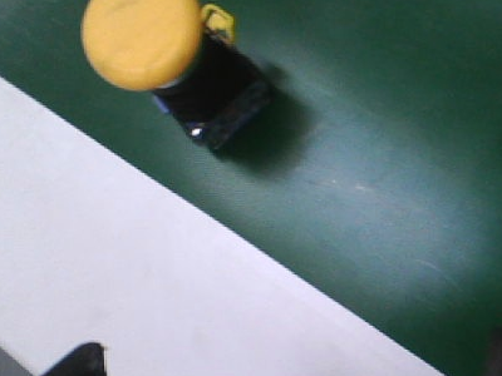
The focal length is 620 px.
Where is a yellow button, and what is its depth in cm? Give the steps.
Pixel: (142, 25)
Edge pixels: (82, 28), (202, 28)
Apparent size = 202 − 82 = 120 px
True size ≈ 3.8 cm
Depth = focal length × true size / apparent size = 620 × 3.8 / 120 = 19.6 cm
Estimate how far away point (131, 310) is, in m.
0.329
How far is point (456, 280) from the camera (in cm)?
22.6
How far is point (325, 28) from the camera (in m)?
0.250
